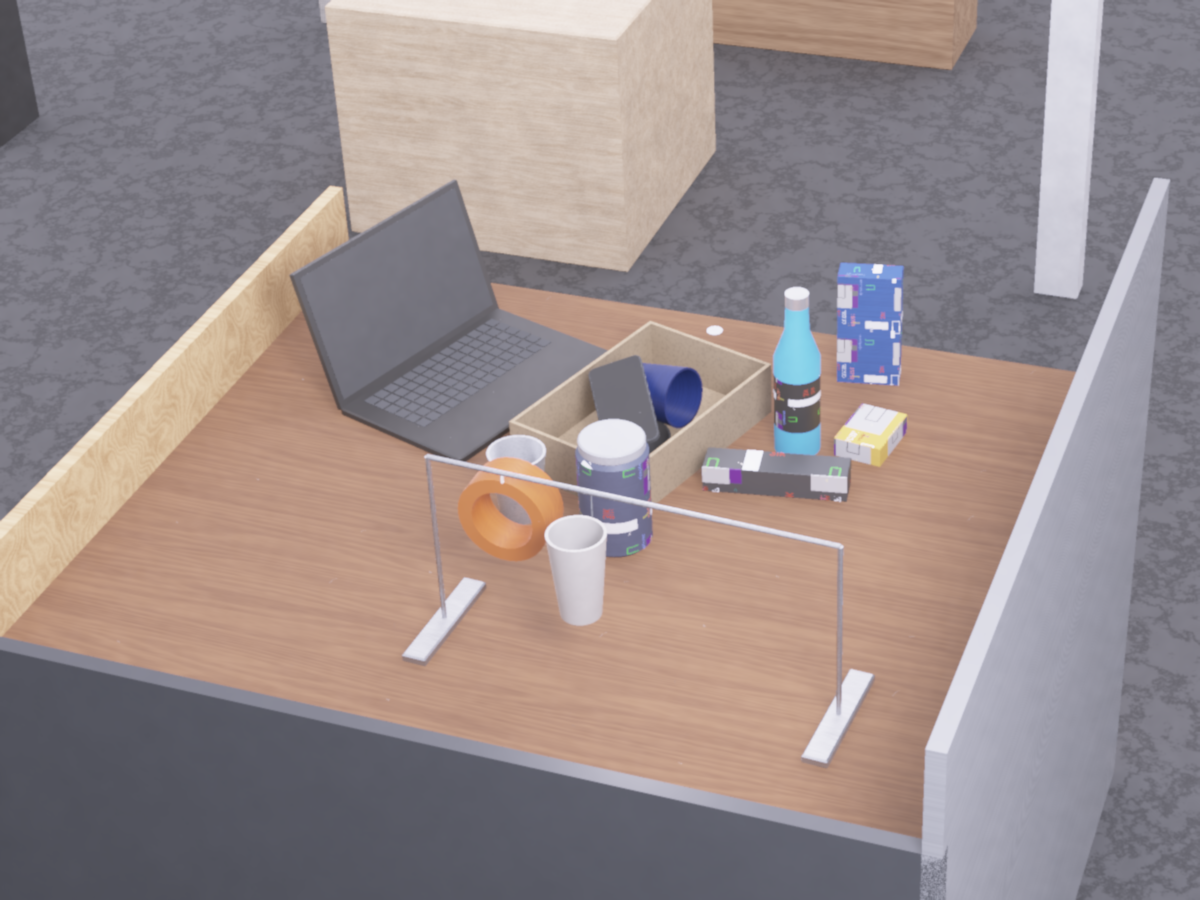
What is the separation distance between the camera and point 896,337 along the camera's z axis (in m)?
3.187

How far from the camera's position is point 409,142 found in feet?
16.234

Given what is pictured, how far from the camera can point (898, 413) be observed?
3122mm

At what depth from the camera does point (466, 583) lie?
2889 millimetres

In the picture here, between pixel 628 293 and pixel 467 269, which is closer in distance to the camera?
pixel 467 269

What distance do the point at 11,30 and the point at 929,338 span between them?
2.302m

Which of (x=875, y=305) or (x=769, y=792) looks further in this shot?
(x=875, y=305)

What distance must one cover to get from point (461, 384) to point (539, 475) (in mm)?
581

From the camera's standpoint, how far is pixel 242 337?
3.316 metres

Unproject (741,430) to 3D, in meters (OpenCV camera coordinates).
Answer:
(0.186, -0.026, 3.143)

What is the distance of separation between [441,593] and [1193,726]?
4.676ft

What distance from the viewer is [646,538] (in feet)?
9.636

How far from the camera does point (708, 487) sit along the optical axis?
3.041 meters

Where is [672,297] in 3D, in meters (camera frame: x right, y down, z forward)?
(0.147, -0.309, 4.837)

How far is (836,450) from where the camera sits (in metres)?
3.092

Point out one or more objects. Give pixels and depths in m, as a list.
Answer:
- bottle (797,381): 3.028 m

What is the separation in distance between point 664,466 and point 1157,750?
42.56 inches

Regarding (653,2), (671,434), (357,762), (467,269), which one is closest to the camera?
(357,762)
